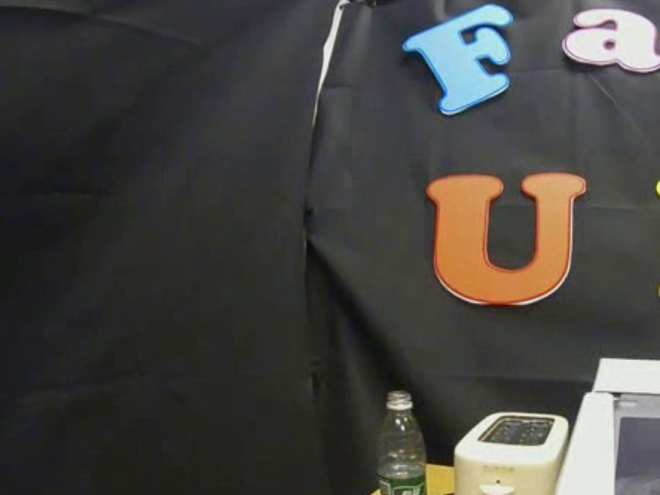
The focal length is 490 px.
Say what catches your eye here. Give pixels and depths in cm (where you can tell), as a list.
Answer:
- white toaster (509, 482): 39.7 cm
- water bottle (400, 473)

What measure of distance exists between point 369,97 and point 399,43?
7.78 inches

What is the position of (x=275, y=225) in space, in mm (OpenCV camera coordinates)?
(-103, -50, 896)

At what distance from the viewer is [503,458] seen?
0.409m

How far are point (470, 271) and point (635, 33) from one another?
0.742 m

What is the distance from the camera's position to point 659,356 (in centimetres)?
67.6

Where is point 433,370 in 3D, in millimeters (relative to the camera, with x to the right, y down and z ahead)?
(188, 259, 838)

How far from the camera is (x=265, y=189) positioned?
89.3cm

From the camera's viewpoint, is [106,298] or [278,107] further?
[278,107]

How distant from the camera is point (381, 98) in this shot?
1029 millimetres

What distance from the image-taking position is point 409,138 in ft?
3.238

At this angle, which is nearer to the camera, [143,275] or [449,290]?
[143,275]

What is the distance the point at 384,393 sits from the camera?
886 mm

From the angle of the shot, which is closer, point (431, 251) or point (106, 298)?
point (106, 298)

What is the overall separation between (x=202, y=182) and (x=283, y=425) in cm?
51.4

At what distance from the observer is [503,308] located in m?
0.826

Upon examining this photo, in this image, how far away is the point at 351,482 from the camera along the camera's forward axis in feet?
2.838

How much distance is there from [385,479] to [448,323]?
0.439m
